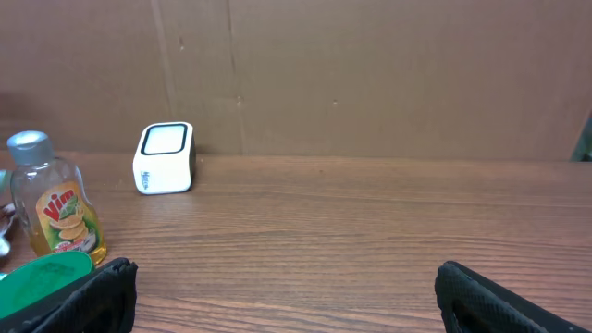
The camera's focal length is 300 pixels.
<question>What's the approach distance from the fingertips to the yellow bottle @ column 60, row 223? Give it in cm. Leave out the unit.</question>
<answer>18.3</answer>
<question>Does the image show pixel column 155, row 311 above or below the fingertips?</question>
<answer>below</answer>
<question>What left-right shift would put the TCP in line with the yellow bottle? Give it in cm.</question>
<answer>left by 24.4</answer>
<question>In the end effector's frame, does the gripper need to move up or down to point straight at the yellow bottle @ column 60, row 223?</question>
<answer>down</answer>
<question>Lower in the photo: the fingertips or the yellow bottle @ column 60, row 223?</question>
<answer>the fingertips</answer>
